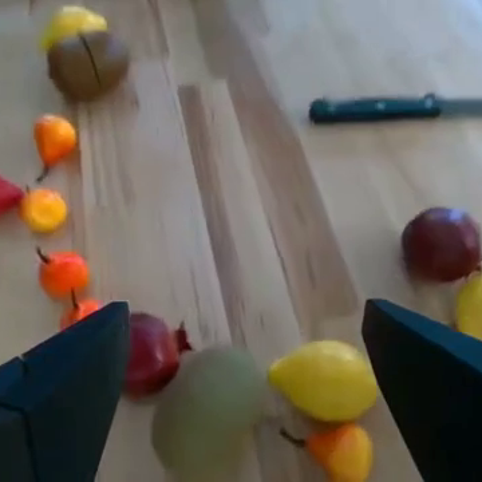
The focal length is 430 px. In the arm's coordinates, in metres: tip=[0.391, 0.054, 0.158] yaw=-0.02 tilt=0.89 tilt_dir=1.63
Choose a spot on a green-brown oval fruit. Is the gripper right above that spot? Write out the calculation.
Green-brown oval fruit: pixel (209, 410)
Going straight down, the gripper lands at: (257, 406)
Offset right in the image ≈ -0.024 m
Offset up in the image ≈ -0.003 m
Image right, in the arm's axes = (cos(yaw), sin(yaw)) = (cos(-0.02), sin(-0.02)) = (1.000, -0.020)
Image up, in the arm's axes = (-sin(yaw), cos(yaw)) = (0.020, 1.000)
Move = offset right × image right + offset up × image up = -0.024 × (1.000, -0.020) + (-0.003) × (0.020, 1.000) = (-0.024, -0.003) m
New position = tip + move = (0.391, 0.054) + (-0.024, -0.003) = (0.367, 0.051) m
Distance to move = √((-0.024)² + (-0.003)²) = 0.024 m
Lined up (within 0.02 m)? 0.024 ≥ 0.02, so no
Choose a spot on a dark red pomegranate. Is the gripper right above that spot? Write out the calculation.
Dark red pomegranate: pixel (441, 236)
Going straight down, the gripper lands at: (257, 406)
Offset right in the image ≈ 0.117 m
Offset up in the image ≈ 0.098 m
Image right, in the arm's axes = (cos(yaw), sin(yaw)) = (cos(-0.02), sin(-0.02)) = (1.000, -0.020)
Image up, in the arm's axes = (-sin(yaw), cos(yaw)) = (0.020, 1.000)
Move = offset right × image right + offset up × image up = 0.117 × (1.000, -0.020) + 0.098 × (0.020, 1.000) = (0.119, 0.096) m
New position = tip + move = (0.391, 0.054) + (0.119, 0.096) = (0.510, 0.150) m
Distance to move = √(0.119² + 0.096²) = 0.153 m
Lined up (within 0.02 m)? 0.153 ≥ 0.02, so no
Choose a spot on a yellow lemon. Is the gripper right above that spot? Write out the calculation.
Yellow lemon: pixel (75, 20)
Going straight down, the gripper lands at: (257, 406)
Offset right in the image ≈ -0.138 m
Offset up in the image ≈ 0.305 m
Image right, in the arm's axes = (cos(yaw), sin(yaw)) = (cos(-0.02), sin(-0.02)) = (1.000, -0.020)
Image up, in the arm's axes = (-sin(yaw), cos(yaw)) = (0.020, 1.000)
Move = offset right × image right + offset up × image up = -0.138 × (1.000, -0.020) + 0.305 × (0.020, 1.000) = (-0.132, 0.308) m
New position = tip + move = (0.391, 0.054) + (-0.132, 0.308) = (0.259, 0.362) m
Distance to move = √((-0.132)² + 0.308²) = 0.335 m
Lined up (within 0.02 m)? 0.335 ≥ 0.02, so no
